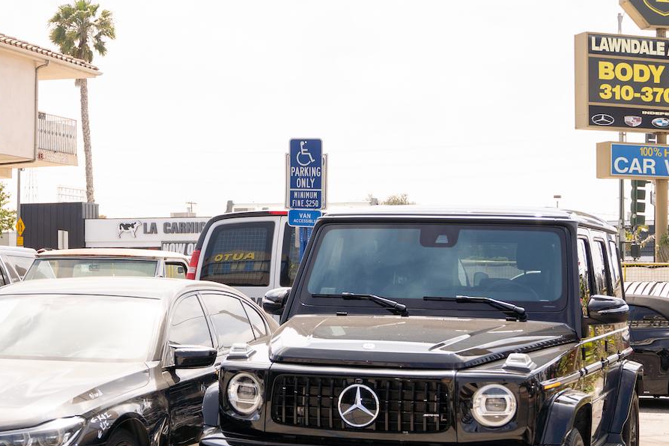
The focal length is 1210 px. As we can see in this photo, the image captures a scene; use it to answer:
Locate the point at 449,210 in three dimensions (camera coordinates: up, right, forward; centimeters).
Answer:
(8, 71, 752)

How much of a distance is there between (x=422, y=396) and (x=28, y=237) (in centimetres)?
5767

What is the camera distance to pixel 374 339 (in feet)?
20.3

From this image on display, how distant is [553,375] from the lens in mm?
6275

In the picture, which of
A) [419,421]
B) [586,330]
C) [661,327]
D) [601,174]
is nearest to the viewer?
[419,421]

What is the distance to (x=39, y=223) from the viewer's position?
199 ft

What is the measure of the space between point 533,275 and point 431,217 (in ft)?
2.31

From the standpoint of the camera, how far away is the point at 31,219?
6155 centimetres

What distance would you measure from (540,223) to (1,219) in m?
69.8

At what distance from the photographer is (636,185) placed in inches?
1488

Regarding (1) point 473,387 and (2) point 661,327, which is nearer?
(1) point 473,387

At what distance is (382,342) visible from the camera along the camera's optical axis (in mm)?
6138

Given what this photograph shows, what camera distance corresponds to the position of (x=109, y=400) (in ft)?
22.1

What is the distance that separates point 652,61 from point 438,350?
3055 centimetres

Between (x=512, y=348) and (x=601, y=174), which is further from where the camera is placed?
(x=601, y=174)

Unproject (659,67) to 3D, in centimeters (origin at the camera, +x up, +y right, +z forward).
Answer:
(439, 916, 3487)

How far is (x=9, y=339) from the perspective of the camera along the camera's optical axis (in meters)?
7.63

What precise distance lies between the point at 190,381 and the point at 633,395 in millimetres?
3272

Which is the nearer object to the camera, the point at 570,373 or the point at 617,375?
the point at 570,373

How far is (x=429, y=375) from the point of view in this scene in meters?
5.83

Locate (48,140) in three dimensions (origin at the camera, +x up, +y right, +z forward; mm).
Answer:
(2409, -8351, 34947)

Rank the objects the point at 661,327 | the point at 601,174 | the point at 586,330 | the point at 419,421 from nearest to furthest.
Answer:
the point at 419,421 → the point at 586,330 → the point at 661,327 → the point at 601,174

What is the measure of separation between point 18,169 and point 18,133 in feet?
10.3
